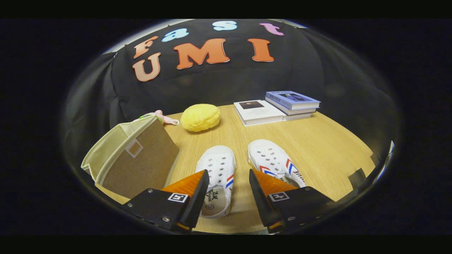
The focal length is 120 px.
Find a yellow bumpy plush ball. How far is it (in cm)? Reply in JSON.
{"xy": [200, 118], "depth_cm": 38.2}
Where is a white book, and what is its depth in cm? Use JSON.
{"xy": [256, 112], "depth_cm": 49.3}
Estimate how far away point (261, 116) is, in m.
0.444
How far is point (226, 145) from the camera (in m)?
0.342
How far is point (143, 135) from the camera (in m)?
0.174
